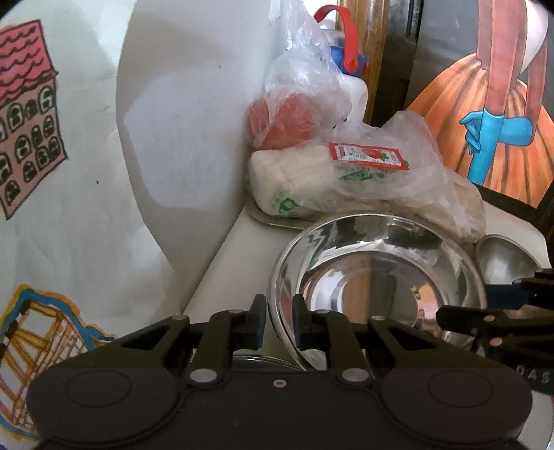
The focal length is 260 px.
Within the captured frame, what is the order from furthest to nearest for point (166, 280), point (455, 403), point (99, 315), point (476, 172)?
point (476, 172) → point (166, 280) → point (99, 315) → point (455, 403)

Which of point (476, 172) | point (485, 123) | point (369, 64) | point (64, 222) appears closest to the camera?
point (64, 222)

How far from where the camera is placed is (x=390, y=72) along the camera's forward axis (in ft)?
1.564

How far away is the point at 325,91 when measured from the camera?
0.772ft

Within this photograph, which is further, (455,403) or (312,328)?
(312,328)

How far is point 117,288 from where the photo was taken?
115 millimetres

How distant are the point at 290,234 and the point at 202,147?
0.407 feet

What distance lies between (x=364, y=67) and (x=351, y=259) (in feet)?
0.877

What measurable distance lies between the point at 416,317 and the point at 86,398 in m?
0.217

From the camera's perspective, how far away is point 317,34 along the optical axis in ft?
0.734

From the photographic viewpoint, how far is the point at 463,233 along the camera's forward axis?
23.2cm

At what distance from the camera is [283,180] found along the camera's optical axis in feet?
0.751

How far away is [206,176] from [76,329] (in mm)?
153

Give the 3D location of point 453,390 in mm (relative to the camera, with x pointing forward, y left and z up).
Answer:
(45, -43, -38)

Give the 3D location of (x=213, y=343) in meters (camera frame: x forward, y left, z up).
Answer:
(0.075, 0.021, -0.033)

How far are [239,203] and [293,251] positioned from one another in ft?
0.331

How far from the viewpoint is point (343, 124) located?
0.859 feet

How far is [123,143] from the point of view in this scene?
10.5 cm

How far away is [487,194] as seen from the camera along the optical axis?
598 millimetres

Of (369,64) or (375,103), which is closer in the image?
(369,64)

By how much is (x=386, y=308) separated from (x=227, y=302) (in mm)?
130

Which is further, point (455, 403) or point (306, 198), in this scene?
point (306, 198)

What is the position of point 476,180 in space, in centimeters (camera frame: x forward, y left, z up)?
(58.6, -57.9, 17.0)
